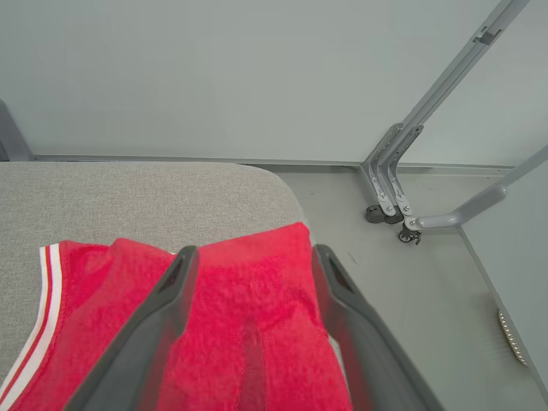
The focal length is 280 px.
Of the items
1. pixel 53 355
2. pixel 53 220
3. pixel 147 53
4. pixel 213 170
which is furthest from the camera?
pixel 147 53

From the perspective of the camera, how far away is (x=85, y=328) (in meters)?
0.185

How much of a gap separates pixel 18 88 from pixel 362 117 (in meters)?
0.732

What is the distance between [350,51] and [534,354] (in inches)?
27.85

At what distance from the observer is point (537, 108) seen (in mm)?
839

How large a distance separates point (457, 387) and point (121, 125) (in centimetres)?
92.8

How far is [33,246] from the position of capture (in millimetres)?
242

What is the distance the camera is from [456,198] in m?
0.960

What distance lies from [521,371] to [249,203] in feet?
2.661

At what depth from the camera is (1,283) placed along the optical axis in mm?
217

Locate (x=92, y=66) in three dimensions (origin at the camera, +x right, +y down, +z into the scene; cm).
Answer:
(-31.9, -24.5, 46.0)

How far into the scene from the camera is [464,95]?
2.398 feet

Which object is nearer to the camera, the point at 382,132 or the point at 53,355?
the point at 53,355

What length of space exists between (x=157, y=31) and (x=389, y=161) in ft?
2.310

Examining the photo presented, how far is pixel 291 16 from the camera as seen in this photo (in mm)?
475

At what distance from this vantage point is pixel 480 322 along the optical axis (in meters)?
0.731

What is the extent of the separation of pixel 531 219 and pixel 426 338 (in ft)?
1.141

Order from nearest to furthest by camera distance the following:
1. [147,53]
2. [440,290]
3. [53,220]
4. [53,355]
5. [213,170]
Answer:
1. [53,355]
2. [53,220]
3. [213,170]
4. [147,53]
5. [440,290]

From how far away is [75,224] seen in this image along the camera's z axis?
26.8 centimetres

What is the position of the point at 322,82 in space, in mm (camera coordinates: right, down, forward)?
(101, -261, 607)

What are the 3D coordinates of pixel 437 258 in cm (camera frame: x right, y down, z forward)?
(44.2, 14.4, 80.2)

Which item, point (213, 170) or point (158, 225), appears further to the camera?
point (213, 170)
